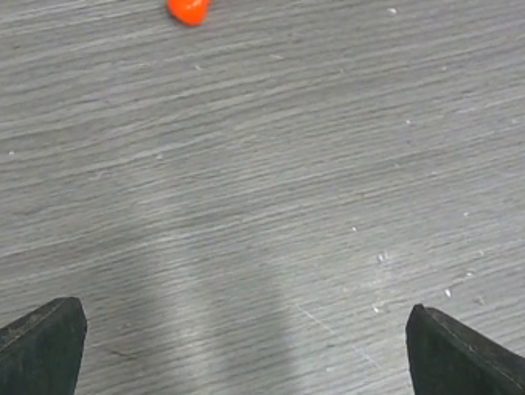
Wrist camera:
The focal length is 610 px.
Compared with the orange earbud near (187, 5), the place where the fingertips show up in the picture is lower.
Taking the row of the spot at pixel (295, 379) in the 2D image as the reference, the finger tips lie above it.
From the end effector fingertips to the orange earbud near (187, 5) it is 0.156 m.
